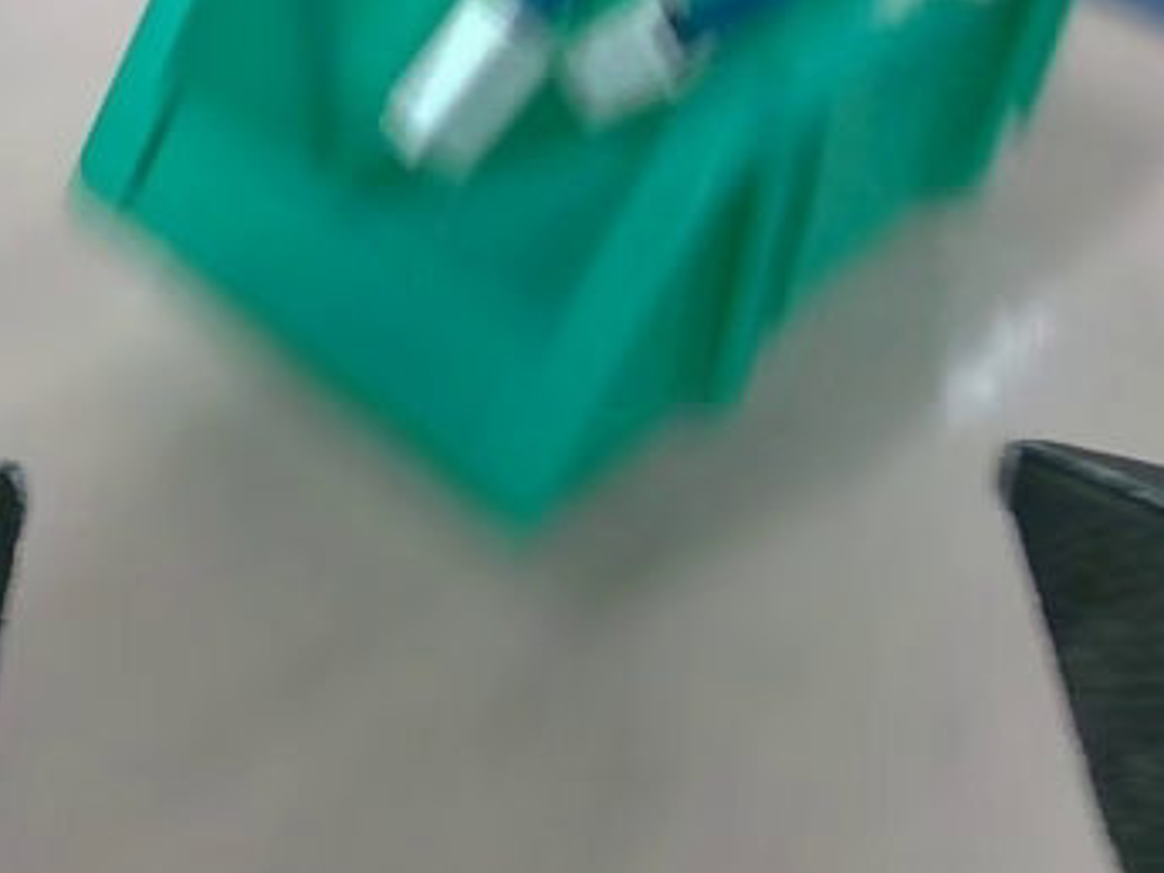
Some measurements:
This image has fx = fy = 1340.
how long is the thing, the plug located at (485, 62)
1.6 inches
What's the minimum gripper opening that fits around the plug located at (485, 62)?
0.9 inches
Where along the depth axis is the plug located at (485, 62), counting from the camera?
10.8 inches
